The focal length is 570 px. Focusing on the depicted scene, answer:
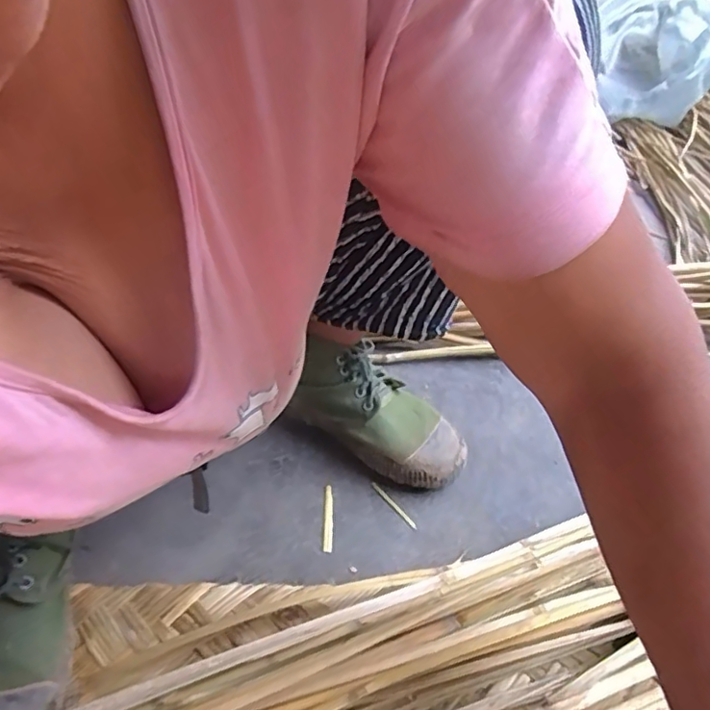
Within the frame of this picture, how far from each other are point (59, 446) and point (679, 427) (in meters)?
0.24

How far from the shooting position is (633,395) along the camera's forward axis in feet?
0.77

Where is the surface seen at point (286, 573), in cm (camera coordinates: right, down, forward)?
(-5.8, 18.4, 47.9)

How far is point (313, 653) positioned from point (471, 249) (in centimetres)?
28.1

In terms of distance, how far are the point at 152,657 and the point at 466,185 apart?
15.87 inches

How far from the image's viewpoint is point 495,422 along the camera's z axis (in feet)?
2.05

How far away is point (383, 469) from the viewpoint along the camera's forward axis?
21.44 inches

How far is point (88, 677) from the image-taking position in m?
0.41

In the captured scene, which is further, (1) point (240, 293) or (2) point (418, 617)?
(2) point (418, 617)

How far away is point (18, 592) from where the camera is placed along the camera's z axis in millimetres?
399

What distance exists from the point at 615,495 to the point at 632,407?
0.05m

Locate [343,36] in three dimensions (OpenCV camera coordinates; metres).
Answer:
(-0.003, -0.096, 0.172)

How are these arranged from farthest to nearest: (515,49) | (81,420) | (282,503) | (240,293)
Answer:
(282,503) > (240,293) > (81,420) > (515,49)

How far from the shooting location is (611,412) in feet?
0.80

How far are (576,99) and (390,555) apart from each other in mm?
407

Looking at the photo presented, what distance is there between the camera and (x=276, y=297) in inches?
10.29

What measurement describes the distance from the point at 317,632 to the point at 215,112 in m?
0.32

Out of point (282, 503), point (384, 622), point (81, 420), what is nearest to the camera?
point (81, 420)

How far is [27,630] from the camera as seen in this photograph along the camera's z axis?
0.39m

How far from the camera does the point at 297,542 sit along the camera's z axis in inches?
20.00

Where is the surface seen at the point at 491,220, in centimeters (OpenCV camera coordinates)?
(4.9, -4.9, 20.6)

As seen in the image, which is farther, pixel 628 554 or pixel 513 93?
pixel 628 554

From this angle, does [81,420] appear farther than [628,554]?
No
